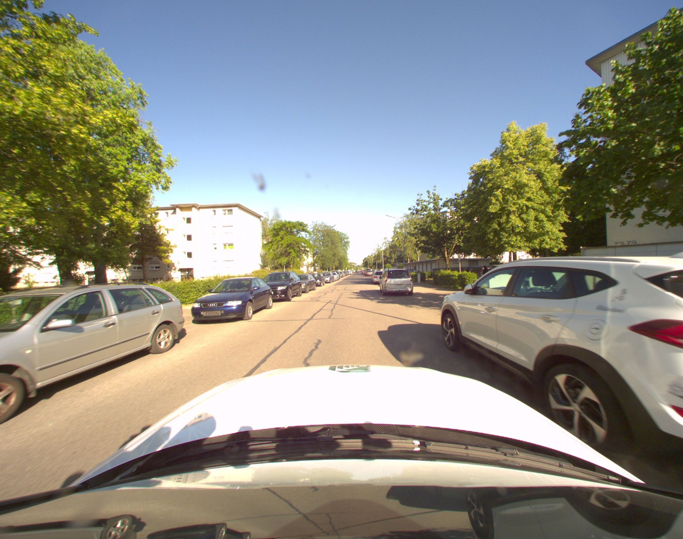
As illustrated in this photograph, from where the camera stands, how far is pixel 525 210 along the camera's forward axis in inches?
743

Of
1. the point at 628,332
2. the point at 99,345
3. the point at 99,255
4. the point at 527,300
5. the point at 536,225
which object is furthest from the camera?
the point at 99,255

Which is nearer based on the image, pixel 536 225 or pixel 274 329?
pixel 274 329

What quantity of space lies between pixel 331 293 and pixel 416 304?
7.87 m

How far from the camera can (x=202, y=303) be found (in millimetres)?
7740

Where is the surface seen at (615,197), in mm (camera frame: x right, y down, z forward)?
(7258, -1879, 6889)

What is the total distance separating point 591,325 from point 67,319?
19.0 feet

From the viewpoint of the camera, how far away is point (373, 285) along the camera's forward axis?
25.2 metres

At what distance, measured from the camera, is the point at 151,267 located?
4059 centimetres

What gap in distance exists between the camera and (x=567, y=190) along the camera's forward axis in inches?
260

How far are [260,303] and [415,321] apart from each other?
583 centimetres

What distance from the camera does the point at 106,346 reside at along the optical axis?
400cm

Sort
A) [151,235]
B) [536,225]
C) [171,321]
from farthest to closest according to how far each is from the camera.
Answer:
1. [151,235]
2. [536,225]
3. [171,321]

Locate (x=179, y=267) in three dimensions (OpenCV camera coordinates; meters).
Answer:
(-25.40, -0.07, 38.91)

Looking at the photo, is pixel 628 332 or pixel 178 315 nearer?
pixel 628 332

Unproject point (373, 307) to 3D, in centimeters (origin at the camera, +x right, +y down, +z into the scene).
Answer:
(112, 157, 1033)

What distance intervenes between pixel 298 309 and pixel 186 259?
1461 inches

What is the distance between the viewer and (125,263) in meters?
23.7

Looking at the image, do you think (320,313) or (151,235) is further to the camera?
(151,235)

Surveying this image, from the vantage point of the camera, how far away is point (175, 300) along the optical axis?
5.70 meters

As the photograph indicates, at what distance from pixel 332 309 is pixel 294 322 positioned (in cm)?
254

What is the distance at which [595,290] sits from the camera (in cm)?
218

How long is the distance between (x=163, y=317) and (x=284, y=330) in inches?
104
